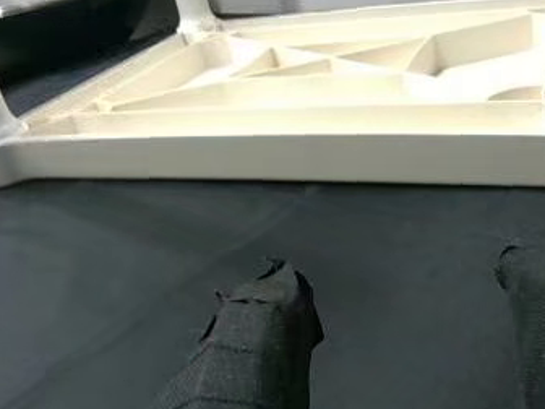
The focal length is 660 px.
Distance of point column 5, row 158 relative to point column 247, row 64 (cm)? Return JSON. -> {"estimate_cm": 22.7}
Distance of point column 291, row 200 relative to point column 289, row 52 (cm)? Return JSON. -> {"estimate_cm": 25.7}
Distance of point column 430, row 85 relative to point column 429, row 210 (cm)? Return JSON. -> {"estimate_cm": 13.5}
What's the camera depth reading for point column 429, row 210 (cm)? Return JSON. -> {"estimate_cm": 37.1}
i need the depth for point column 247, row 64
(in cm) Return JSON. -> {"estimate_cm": 63.8}
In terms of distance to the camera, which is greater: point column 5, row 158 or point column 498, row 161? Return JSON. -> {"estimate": "point column 5, row 158"}
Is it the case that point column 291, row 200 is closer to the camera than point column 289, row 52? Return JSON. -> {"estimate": true}
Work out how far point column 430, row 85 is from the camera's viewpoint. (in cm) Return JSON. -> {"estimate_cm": 46.9}
